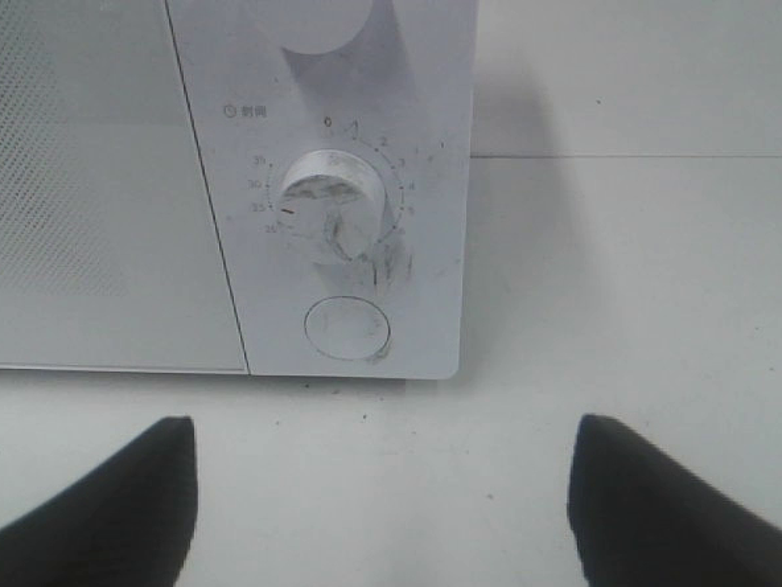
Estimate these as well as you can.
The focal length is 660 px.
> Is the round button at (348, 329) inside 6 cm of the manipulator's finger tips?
No.
